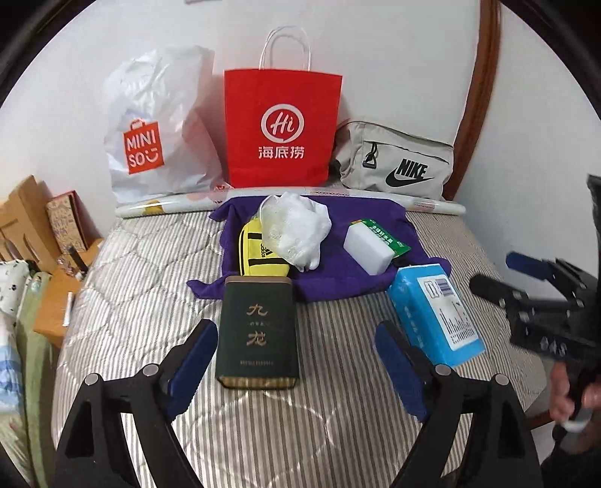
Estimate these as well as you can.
- the striped bed at pixel (150,270) range from camera: 325 millimeters
- the dark green box at pixel (257,330) depth estimate: 216 millimeters
- the purple cloth at pixel (389,213) range from camera: 436 millimeters
- the red paper bag at pixel (282,124) camera depth: 400 millimeters
